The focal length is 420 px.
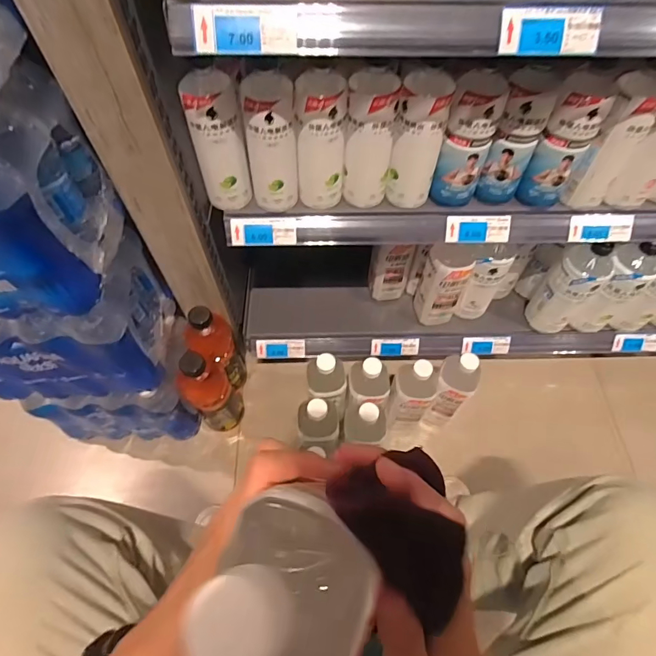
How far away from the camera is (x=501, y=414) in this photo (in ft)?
3.281

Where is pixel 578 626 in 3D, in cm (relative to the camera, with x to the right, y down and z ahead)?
(21.0, 25.1, 35.6)

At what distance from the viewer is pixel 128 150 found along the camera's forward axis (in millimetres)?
497

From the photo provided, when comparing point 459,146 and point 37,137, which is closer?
point 37,137

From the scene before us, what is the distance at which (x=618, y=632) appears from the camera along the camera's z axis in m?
0.340

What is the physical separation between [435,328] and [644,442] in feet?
1.658

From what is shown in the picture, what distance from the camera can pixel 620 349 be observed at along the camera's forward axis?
2.939ft

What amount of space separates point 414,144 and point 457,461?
1.947 ft

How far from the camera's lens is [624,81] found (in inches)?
21.81

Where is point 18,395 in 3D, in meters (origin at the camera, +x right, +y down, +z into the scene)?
(-0.504, 0.111, 0.691)

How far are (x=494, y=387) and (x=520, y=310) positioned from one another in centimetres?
21.5

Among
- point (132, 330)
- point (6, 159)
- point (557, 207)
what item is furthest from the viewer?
point (557, 207)

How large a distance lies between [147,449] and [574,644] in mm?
787

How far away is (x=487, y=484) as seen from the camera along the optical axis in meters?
0.775

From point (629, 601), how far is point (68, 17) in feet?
2.267

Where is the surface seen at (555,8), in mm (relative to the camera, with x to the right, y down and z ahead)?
(224, -314, 417)

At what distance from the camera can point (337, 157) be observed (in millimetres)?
586

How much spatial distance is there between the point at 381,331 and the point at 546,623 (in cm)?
58.1

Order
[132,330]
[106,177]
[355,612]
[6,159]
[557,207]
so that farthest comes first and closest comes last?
[557,207], [132,330], [106,177], [6,159], [355,612]

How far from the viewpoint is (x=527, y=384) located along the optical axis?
98.8 centimetres

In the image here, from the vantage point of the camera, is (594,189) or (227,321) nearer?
(594,189)

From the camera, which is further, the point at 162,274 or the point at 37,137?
the point at 162,274

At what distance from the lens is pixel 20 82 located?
1.384ft
